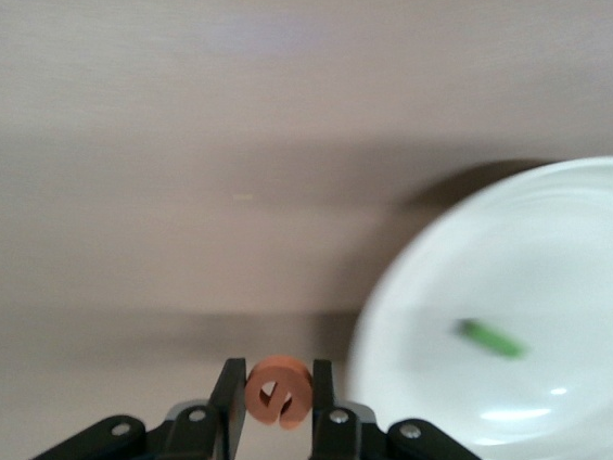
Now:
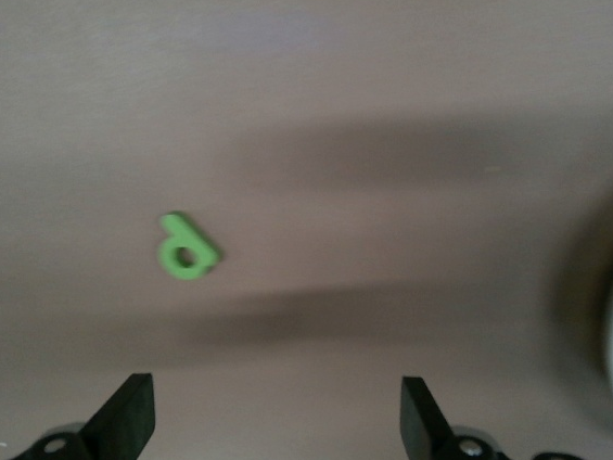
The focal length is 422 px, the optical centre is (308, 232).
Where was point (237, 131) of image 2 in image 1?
out of view
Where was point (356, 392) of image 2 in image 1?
hidden
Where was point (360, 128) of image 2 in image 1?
[103, 143]
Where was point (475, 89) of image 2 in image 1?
[222, 113]
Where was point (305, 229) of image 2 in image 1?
[51, 244]
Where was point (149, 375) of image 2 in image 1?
on the gripper
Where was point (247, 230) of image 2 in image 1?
out of view
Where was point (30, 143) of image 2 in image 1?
out of view
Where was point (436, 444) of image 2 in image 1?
on the gripper
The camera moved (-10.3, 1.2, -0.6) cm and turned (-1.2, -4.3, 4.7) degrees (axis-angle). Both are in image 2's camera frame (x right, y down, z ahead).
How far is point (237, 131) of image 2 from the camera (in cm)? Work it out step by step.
In image 1: out of view, so can't triangulate
Depth ≈ 19.5 cm
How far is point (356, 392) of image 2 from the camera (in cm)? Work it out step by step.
In image 1: hidden, so can't triangulate
Depth ≈ 23.9 cm
